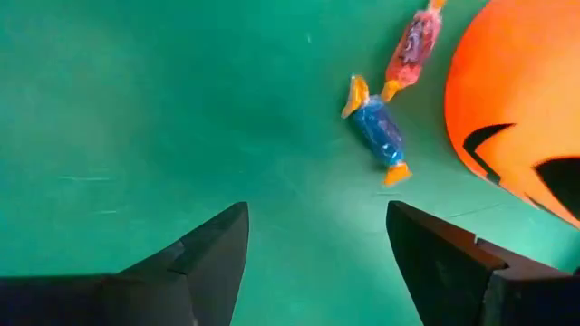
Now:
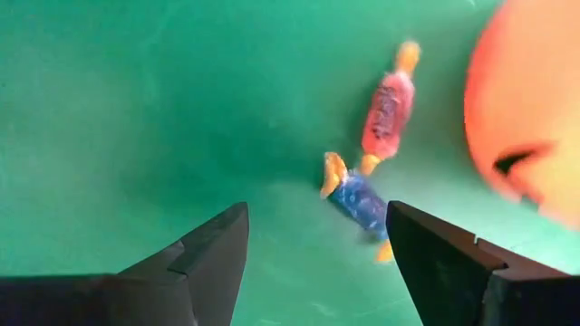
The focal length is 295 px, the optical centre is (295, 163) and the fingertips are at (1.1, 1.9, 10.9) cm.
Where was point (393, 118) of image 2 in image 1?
[419, 48]
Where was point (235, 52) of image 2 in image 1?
out of view
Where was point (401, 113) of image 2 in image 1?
[427, 43]
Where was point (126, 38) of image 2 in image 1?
out of view
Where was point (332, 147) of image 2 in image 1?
[358, 70]
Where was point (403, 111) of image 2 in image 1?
[429, 42]
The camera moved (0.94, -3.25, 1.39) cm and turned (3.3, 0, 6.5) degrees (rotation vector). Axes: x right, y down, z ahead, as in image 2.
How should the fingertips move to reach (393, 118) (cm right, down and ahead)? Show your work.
Same point in image 1: (419, 48)
Lens distortion: small
With the camera's turn undone = (419, 48) rotated by (-3.3, 0, -6.5) degrees = (404, 54)
Shift in y = 54 − 118 = -64 px
Pixels from centre = 54 − 163 = -109 px
Depth = (focal length × move down − pixels from centre × move ahead) ÷ shift = (295 × (-3.25) − (-109) × 1.39) ÷ (-64) = (-958.75 − (-151.51)) ÷ (-64) = -807.24 ÷ (-64) = 12.6 cm
Right of the camera = (x − centre x) × depth ÷ focal length = (393 − 295) × 12.6 ÷ 295 = 4.2 cm
Down from the camera = (y − centre y) × depth ÷ focal length = (118 − 163) × 12.6 ÷ 295 = -1.9 cm
From the fingertips = (right, down, depth) − fingertips = (4.2, -1.9, 12.6) − (1.1, 1.9, 10.9) = (3.1, -3.8, 1.7) cm
Would the fingertips close on that exact spot? no
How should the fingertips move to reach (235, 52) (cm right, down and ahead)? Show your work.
Same point in image 1: out of view, so can't triangulate
Depth ≈ 11.4 cm
Right of the camera = (x − centre x) × depth ÷ focal length = (235 − 295) × 11.4 ÷ 295 = -2.3 cm
Down from the camera = (y − centre y) × depth ÷ focal length = (52 − 163) × 11.4 ÷ 295 = -4.3 cm
From the fingertips = (right, down, depth) − fingertips = (-2.3, -4.3, 11.4) − (1.1, 1.9, 10.9) = (-3.4, -6.2, 0.5) cm
Would the fingertips close on that exact spot? no
